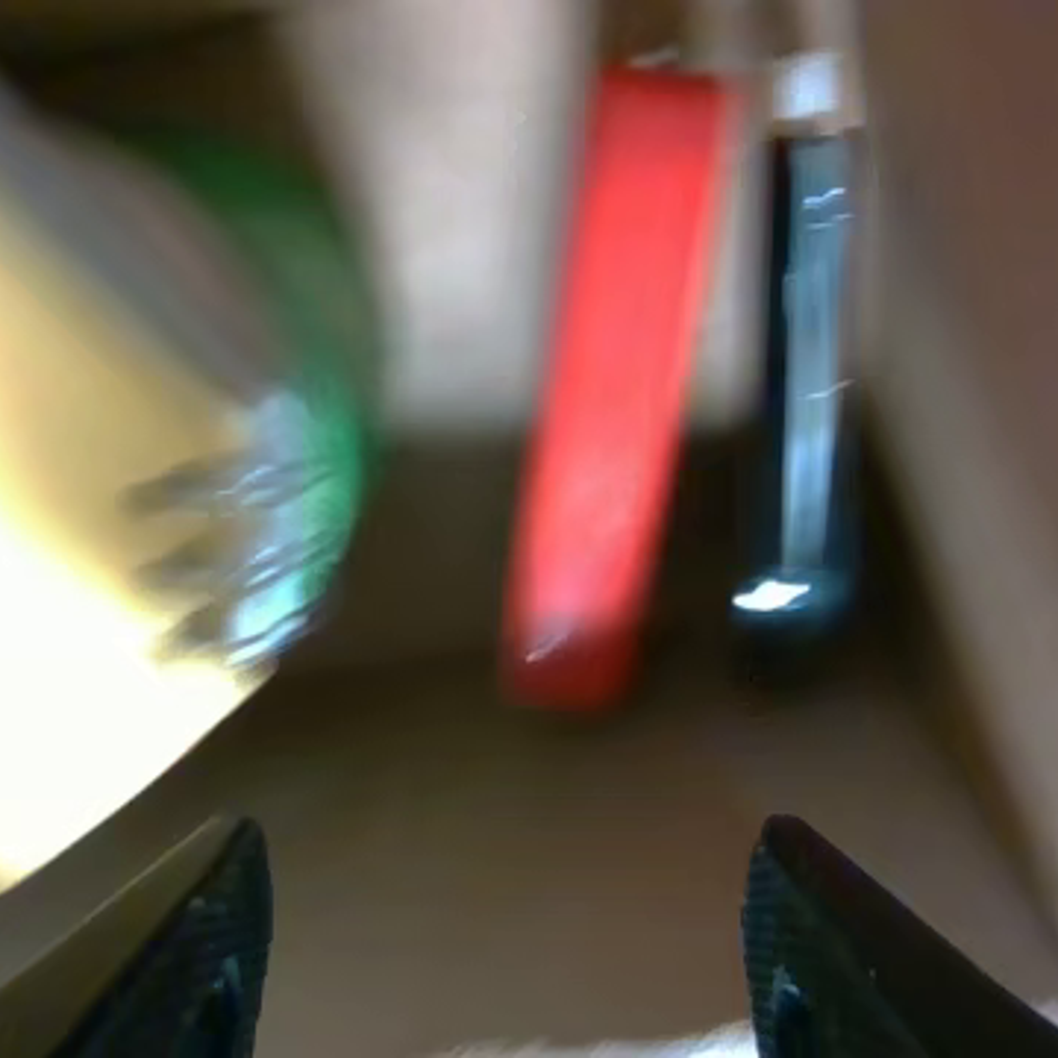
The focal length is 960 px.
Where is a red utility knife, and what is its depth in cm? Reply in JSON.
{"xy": [603, 445], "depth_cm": 15.1}
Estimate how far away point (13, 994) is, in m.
0.060
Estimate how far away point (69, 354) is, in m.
0.093
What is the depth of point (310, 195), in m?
0.165
